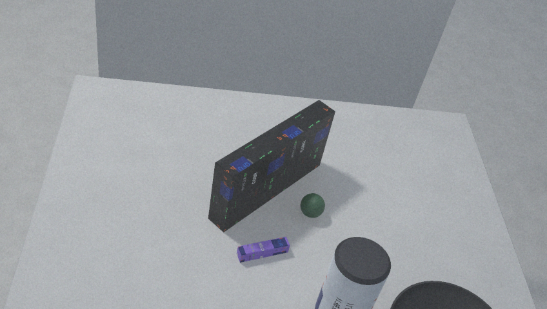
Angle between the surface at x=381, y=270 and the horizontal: 1°
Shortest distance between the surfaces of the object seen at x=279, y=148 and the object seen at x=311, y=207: 0.037m
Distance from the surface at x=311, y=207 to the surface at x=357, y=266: 0.189m
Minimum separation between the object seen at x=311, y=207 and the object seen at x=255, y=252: 0.054m
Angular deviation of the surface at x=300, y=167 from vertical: 0°
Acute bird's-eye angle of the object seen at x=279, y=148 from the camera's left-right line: 46°
